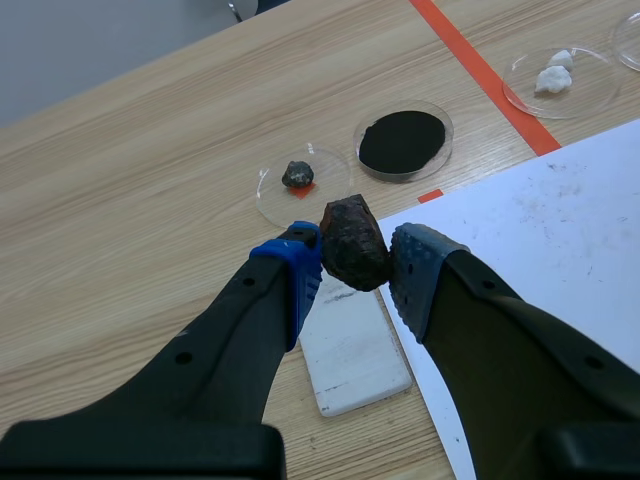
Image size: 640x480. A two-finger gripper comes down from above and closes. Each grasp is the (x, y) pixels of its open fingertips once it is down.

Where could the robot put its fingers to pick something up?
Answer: [[290, 209], [303, 152]]

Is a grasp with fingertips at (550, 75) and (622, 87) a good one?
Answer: No

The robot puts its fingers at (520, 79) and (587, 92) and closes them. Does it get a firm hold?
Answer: Yes

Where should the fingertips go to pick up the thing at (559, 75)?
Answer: [[506, 86], [600, 84]]

